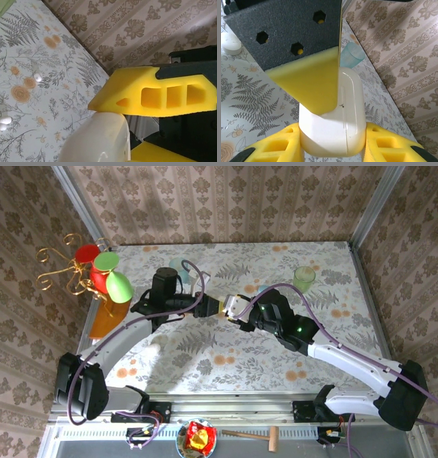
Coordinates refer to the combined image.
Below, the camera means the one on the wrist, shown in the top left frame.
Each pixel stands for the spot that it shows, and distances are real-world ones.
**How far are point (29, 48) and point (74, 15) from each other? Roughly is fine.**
11 inches

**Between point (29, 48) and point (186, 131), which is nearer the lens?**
point (186, 131)

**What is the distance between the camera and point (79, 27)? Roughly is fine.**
29 inches

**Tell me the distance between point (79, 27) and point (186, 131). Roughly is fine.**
25 inches

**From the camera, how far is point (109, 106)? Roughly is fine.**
4 inches

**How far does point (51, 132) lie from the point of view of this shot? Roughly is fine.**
15 inches

